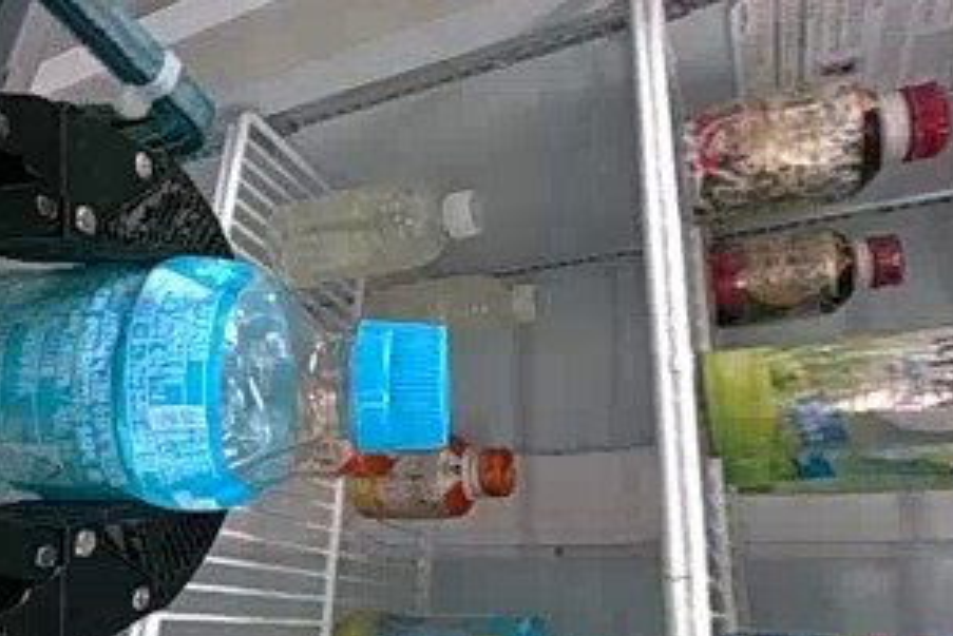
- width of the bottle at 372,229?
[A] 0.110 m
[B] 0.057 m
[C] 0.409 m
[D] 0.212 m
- B
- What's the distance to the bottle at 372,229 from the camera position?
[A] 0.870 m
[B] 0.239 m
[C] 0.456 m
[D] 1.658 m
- C
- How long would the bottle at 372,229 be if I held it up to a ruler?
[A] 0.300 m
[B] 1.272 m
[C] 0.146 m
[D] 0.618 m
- C
